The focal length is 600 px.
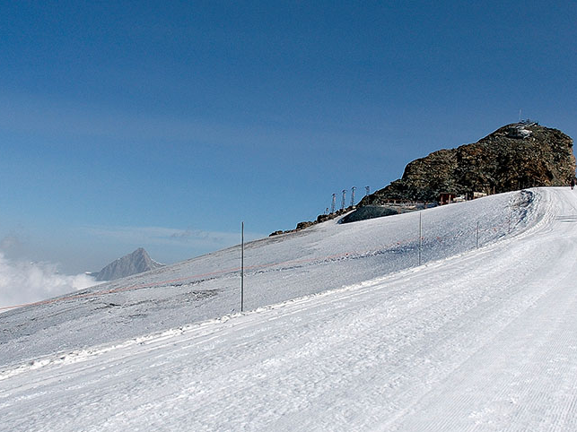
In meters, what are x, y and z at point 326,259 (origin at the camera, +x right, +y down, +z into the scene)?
(1.80, 2.04, 27.77)

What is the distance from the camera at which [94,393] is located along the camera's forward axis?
610cm

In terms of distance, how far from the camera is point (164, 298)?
2056 centimetres

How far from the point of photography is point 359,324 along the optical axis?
9030mm

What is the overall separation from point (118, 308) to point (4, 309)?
11.8 ft

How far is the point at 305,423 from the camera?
5.04m

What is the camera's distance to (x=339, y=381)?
6.22 m

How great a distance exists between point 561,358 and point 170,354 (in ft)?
15.5

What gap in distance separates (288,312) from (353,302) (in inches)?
53.1

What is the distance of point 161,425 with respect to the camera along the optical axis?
5.11 m

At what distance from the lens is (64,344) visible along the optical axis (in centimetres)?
1502

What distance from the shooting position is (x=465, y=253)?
20.0 metres

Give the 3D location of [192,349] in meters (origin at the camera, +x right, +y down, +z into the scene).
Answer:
(-1.19, 1.70, 7.78)

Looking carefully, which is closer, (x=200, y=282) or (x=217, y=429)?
(x=217, y=429)

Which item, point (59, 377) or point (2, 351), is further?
point (2, 351)

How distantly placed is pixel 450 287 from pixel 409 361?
230 inches

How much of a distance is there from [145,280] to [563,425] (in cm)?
2386

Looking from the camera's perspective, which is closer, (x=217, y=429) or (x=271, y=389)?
(x=217, y=429)

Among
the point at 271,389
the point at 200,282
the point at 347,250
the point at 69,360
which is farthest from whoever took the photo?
the point at 347,250

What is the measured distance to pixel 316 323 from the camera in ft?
30.1

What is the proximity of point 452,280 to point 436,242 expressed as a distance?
16.8 metres

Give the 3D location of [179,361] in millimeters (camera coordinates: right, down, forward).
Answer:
(-1245, 1707, 7192)

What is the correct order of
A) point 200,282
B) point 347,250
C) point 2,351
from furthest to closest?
point 347,250, point 200,282, point 2,351
